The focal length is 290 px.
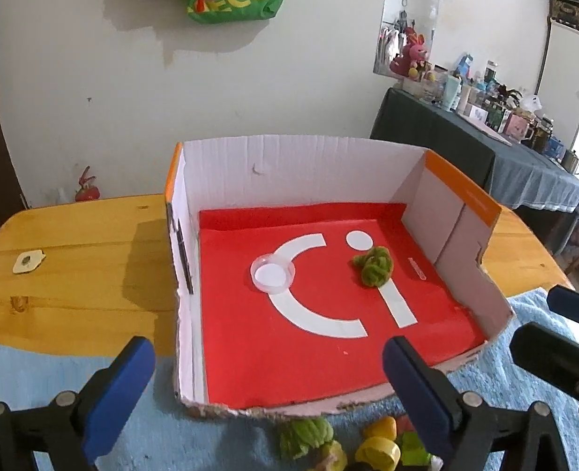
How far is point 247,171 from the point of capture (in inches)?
11.19

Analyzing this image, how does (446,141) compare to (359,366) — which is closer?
(359,366)

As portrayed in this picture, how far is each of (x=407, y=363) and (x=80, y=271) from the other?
31.8 centimetres

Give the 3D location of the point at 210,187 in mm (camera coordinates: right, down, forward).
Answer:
(-79, -50, 282)

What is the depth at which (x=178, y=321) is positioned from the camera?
173mm

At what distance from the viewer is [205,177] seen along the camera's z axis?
10.76 inches

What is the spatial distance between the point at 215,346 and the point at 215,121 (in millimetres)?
1111

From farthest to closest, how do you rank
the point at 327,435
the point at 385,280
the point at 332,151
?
the point at 332,151 > the point at 385,280 > the point at 327,435

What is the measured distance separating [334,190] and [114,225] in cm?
27.4

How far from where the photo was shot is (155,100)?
997mm

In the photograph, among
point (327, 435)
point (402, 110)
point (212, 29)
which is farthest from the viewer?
point (402, 110)

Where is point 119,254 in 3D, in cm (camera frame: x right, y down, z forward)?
(-18.9, 1.8, 28.1)

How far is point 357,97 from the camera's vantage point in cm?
118.5

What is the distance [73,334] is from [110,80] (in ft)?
3.686

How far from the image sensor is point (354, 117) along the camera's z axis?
124.7cm

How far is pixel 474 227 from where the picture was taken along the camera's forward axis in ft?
0.817

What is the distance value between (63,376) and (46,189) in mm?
1427

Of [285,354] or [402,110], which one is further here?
[402,110]

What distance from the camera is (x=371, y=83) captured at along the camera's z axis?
3.774 feet

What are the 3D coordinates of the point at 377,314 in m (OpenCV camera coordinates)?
(0.082, 0.071, 0.250)

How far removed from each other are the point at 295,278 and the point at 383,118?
1.201 meters

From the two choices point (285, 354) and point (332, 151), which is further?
point (332, 151)

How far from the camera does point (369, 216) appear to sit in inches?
13.93
